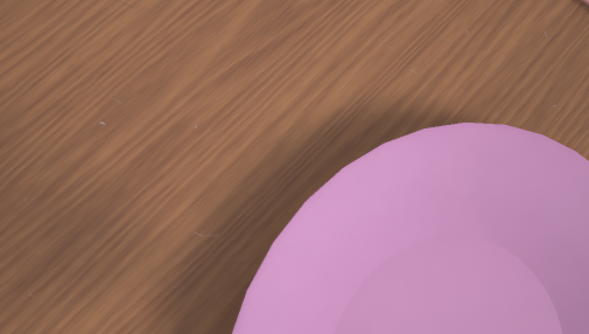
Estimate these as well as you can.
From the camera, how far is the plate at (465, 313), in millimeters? about 179 mm
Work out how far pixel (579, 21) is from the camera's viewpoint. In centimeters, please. about 22.1 cm
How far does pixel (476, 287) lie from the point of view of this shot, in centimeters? about 18.2 cm
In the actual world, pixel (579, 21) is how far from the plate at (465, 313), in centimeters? about 15.3 cm
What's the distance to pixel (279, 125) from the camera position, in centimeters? about 16.1 cm
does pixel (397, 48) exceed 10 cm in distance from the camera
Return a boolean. true
